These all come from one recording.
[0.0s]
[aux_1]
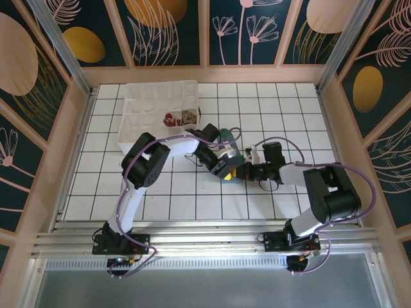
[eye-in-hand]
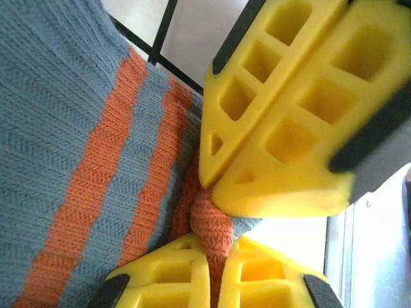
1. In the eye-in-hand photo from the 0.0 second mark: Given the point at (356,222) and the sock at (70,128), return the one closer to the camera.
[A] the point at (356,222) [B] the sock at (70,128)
[B]
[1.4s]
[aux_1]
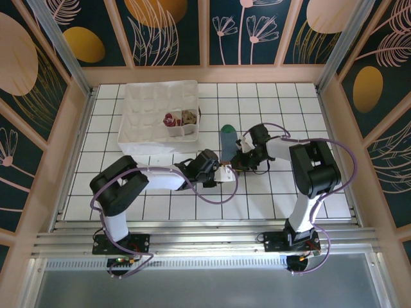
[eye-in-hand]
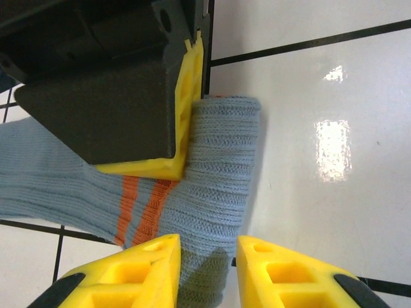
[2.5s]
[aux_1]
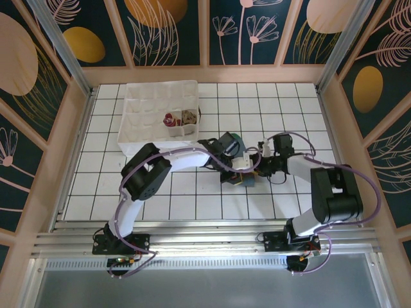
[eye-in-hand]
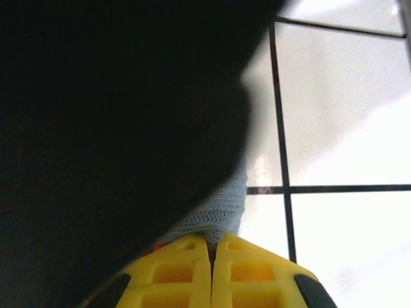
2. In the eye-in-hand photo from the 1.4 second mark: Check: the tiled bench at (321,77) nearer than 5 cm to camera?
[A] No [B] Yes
[A]
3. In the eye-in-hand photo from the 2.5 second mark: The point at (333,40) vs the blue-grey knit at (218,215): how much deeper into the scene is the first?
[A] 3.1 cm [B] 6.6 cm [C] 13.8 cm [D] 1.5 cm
[B]
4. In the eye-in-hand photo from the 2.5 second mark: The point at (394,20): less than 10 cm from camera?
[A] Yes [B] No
[B]
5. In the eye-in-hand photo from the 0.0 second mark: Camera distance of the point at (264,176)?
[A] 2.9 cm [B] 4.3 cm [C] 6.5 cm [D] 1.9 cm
[C]
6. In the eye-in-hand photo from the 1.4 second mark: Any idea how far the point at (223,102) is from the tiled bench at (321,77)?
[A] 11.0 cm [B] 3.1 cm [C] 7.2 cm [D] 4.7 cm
[D]
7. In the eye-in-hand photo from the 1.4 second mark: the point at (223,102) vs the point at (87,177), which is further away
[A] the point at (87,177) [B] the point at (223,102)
[A]
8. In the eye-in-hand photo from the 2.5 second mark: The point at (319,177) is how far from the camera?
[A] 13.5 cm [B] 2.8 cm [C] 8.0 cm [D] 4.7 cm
[A]
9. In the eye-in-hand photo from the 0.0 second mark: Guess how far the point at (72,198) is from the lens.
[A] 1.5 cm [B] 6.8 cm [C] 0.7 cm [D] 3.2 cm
[B]
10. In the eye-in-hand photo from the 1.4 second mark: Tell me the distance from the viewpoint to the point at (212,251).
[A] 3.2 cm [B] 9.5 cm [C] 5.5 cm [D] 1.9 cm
[B]
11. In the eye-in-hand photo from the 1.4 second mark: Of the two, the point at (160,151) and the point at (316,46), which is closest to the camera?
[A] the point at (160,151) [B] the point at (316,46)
[A]
